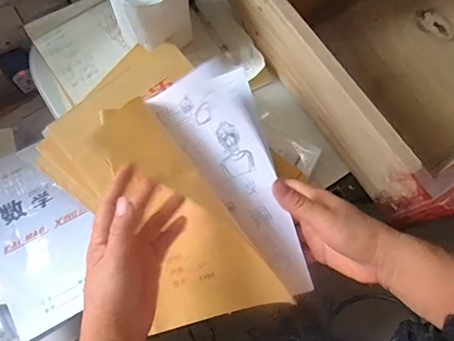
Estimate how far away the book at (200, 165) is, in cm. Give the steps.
Edge pixels: (179, 78), (242, 311)
Real size ≈ 25.0 cm
Apparent size = √((242 − 179)² + (311 − 78)²) = 241 px
Focal length ≈ 440 px
Distance from the camera = focal length × real size ÷ apparent size = 440 × 25.0 ÷ 241 = 45.6 cm
